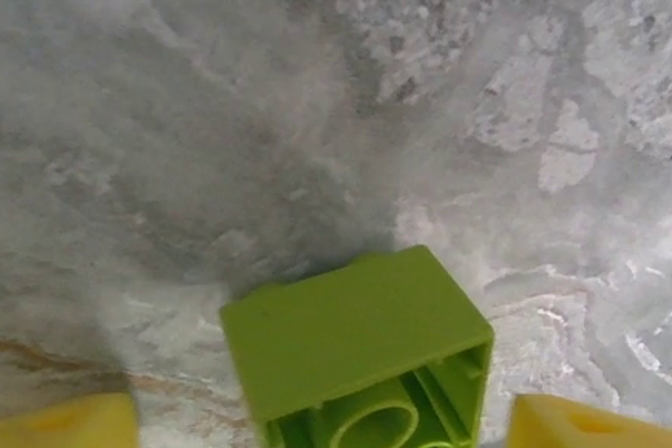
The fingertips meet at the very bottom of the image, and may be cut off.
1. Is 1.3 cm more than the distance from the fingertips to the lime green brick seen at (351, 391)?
No.
